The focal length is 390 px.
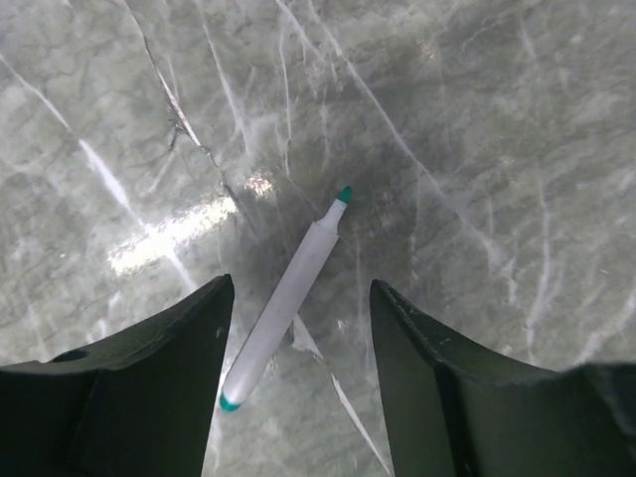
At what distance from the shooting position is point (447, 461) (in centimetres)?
6.8

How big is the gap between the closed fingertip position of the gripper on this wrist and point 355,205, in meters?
0.044

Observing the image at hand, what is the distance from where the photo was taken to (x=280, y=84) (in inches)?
6.16

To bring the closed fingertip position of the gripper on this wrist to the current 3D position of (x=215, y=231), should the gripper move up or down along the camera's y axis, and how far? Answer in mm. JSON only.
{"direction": "up", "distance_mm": 22}

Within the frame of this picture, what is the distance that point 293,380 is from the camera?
18.1cm

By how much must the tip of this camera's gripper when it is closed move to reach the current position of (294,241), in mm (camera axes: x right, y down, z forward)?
(-4, -17, 20)

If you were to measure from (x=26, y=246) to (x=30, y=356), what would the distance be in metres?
0.051

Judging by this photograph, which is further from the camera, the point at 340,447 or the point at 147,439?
the point at 340,447

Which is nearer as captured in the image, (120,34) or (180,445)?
(180,445)

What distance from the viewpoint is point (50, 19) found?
0.149 metres

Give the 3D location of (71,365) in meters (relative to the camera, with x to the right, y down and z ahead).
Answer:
(-0.043, 0.022, 0.067)

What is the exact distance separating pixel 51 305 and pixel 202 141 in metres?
0.100

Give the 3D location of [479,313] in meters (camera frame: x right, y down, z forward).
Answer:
(0.075, 0.033, 0.178)

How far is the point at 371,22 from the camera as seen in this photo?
15.3 cm

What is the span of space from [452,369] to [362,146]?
0.114 metres

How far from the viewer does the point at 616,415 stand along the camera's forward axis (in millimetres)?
32

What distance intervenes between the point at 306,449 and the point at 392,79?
0.174 meters

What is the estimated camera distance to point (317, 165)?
0.163 m

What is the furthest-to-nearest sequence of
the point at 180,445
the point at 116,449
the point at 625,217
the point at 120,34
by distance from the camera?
the point at 625,217, the point at 120,34, the point at 180,445, the point at 116,449

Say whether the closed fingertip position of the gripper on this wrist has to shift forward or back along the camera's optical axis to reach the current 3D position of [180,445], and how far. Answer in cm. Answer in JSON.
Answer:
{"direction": "back", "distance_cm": 5.4}

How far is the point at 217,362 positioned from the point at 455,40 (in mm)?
153

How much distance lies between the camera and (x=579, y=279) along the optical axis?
17.6 centimetres

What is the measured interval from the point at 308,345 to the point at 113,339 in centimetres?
10.3

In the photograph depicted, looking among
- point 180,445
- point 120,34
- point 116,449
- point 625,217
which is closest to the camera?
point 116,449

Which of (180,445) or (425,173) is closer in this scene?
(180,445)

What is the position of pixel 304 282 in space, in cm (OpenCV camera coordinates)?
(-0.5, 1.8, 17.1)

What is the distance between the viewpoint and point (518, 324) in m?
0.179
